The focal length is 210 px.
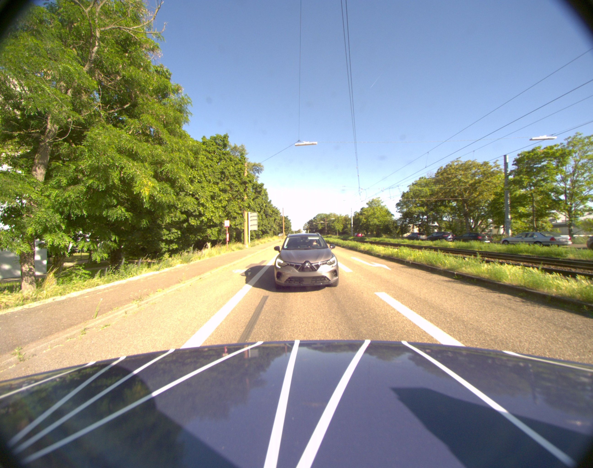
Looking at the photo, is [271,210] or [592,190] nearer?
[592,190]

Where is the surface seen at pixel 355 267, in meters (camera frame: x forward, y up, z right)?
(9.86, -1.49, 2.73)

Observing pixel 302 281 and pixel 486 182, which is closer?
pixel 302 281

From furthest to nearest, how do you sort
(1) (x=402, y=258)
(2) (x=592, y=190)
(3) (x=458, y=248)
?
1. (2) (x=592, y=190)
2. (3) (x=458, y=248)
3. (1) (x=402, y=258)

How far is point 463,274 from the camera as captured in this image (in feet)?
21.7

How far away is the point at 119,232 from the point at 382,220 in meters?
69.8

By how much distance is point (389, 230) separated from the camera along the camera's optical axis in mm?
63143

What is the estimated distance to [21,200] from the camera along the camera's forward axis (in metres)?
5.21

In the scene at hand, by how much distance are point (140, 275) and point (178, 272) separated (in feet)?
4.68

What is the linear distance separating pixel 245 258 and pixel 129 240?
6893mm

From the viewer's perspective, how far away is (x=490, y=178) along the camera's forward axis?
32746 mm

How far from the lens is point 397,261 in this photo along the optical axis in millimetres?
10451

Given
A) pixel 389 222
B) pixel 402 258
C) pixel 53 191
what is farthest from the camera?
pixel 389 222

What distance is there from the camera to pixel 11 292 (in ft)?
37.7

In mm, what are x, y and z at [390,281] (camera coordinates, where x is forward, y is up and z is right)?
(7071, -1528, 3161)

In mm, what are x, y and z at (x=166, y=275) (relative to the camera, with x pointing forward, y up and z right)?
(9076, -1699, -5727)

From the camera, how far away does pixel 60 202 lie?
626 centimetres

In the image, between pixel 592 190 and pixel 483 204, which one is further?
pixel 483 204

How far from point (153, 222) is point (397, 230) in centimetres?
6370

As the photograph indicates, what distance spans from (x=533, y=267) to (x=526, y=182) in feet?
85.7

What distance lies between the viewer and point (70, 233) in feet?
22.4

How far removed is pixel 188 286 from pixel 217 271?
2.68 meters

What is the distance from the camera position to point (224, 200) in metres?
13.8
